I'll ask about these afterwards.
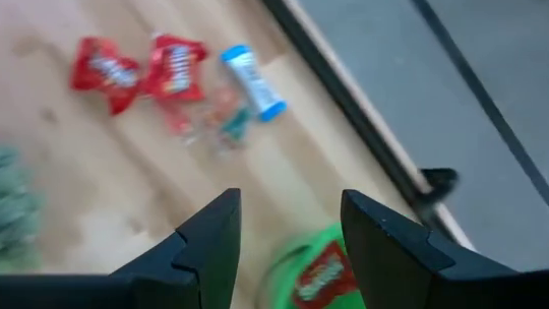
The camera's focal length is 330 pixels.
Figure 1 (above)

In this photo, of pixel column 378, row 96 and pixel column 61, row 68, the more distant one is pixel column 378, row 96.
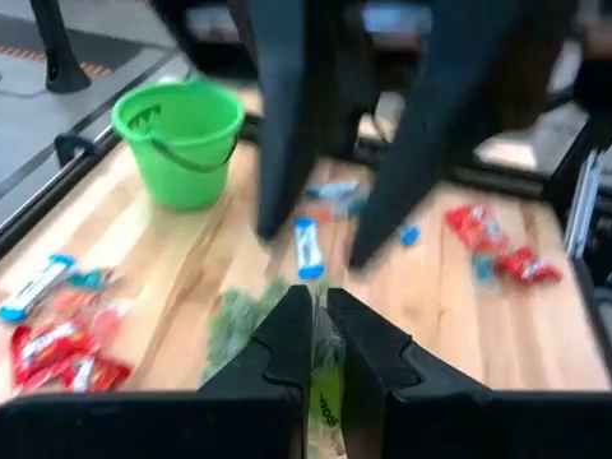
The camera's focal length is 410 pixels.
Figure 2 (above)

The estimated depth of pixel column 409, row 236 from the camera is 0.588m.
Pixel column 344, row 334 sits 0.082m from the camera.
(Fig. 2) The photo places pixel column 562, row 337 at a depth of 0.504m.
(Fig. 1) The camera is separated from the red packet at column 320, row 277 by 0.386m.
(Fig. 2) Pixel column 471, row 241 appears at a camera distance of 0.594m.
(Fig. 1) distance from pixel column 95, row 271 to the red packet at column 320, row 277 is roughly 0.245m
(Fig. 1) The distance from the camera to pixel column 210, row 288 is 0.064m.
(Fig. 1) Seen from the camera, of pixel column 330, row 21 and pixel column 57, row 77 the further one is pixel column 330, row 21.
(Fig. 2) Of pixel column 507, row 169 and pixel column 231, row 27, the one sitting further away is pixel column 507, row 169.
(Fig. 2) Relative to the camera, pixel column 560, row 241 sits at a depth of 0.630m.
